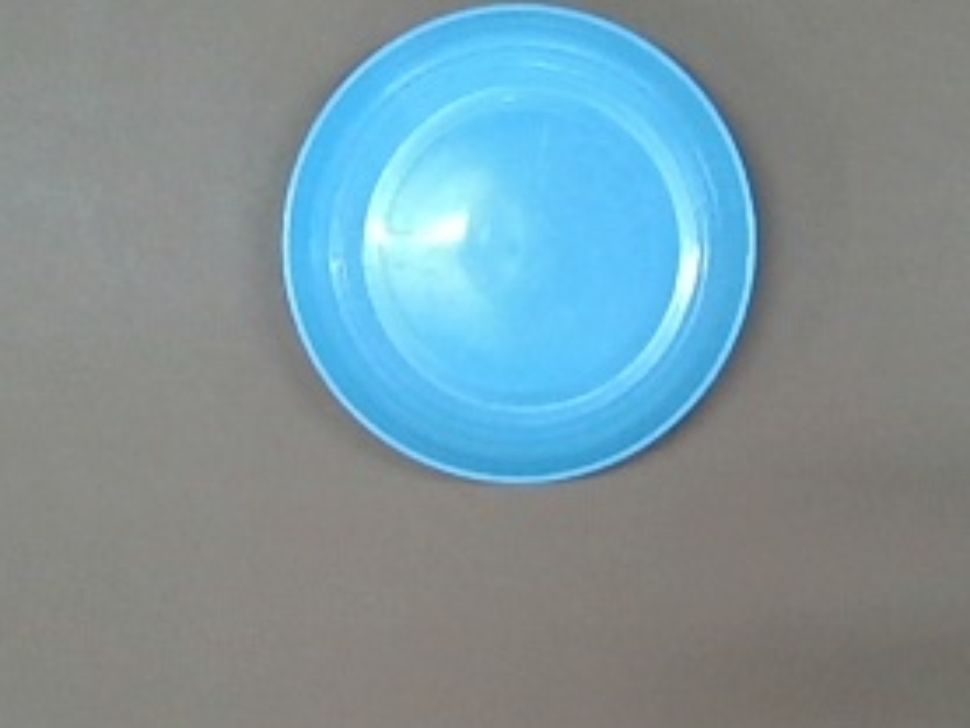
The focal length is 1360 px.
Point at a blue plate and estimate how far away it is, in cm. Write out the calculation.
Pixel: (516, 243)
Edges: (281, 243), (758, 243)
Size in the image = 758 - 281 = 477 px
True size ≈ 20.0 cm
Depth = focal length * true size / size in the image = 1360 * 20.0 / 477 = 57.0 cm
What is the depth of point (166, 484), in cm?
61.4
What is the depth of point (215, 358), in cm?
60.5
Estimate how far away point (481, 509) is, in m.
0.610
